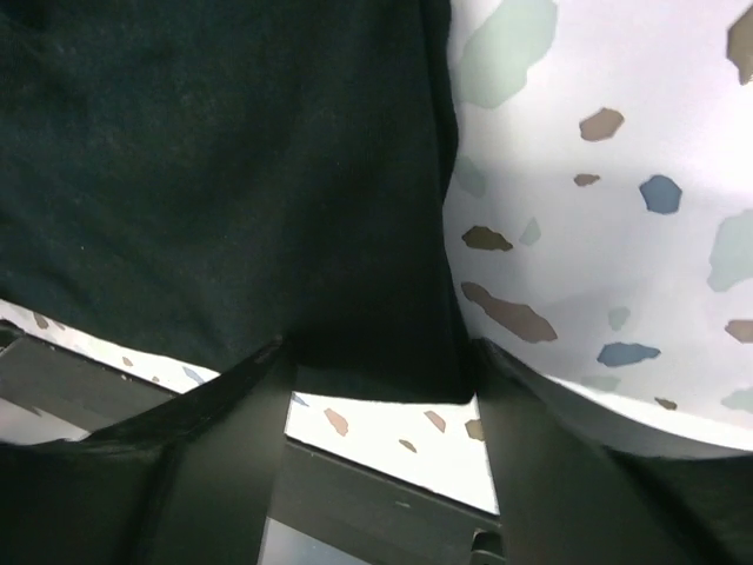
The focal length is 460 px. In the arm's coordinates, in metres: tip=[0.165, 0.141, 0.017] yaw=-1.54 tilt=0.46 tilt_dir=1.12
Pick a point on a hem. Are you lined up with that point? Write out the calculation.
Hem: pixel (377, 354)
Going straight down, the gripper lands at: (386, 338)
Error right in the image ~ -0.003 m
Error up in the image ~ -0.009 m
Image right, in the arm's axes = (cos(yaw), sin(yaw)) = (cos(-1.54), sin(-1.54)) = (0.031, -1.000)
Image up, in the arm's axes = (-sin(yaw), cos(yaw)) = (1.000, 0.031)
Move = error right * image right + error up * image up = -0.003 * (0.031, -1.000) + (-0.009) * (1.000, 0.031) = (-0.009, 0.003) m
Goal = tip + move = (0.165, 0.141) + (-0.009, 0.003) = (0.156, 0.144) m
Length of the move = sqrt((-0.009)**2 + 0.003**2) = 0.009 m
Lined up (within 0.02 m)? 0.009 < 0.02, so yes
